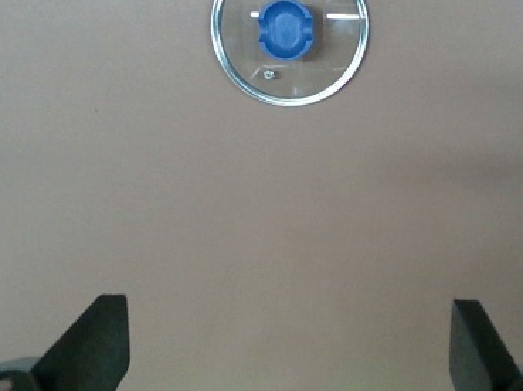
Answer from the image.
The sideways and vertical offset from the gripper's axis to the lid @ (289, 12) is 2.5 centimeters left and 13.9 centimeters up.
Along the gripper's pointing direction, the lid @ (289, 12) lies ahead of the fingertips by 39.9 centimeters.
